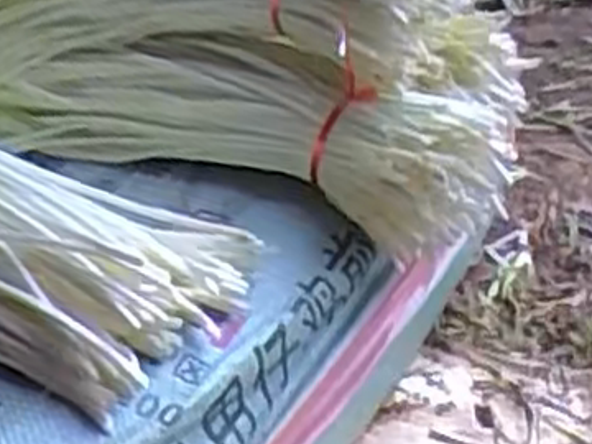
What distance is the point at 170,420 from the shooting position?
52.8 cm

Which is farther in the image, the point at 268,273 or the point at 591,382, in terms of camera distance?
the point at 591,382

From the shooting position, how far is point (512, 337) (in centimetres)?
80.6

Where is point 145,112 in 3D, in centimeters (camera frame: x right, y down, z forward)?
(-9.5, -6.9, 69.3)

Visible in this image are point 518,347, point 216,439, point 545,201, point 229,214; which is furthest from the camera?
point 545,201

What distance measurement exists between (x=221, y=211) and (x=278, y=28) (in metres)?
0.14

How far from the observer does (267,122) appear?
661 millimetres

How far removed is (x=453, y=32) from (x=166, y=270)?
28.0 cm

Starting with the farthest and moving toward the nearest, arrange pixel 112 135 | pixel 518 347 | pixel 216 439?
pixel 518 347
pixel 112 135
pixel 216 439

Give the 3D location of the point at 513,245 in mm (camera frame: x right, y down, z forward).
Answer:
(175, 19, 915)

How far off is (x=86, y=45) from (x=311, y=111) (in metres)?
0.17

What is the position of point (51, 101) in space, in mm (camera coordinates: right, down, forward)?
(-160, -79, 712)

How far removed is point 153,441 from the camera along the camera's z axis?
1.704 ft

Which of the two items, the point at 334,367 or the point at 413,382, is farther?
the point at 413,382

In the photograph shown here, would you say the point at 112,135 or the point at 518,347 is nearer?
the point at 112,135

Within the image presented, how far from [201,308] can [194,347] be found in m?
0.02

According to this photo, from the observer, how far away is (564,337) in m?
0.81

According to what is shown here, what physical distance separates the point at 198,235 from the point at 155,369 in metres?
0.08

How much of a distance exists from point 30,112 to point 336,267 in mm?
234

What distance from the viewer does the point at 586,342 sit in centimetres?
80.1

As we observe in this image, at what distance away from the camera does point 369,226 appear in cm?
64.6

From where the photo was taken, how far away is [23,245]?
0.53 m

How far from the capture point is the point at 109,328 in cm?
51.1
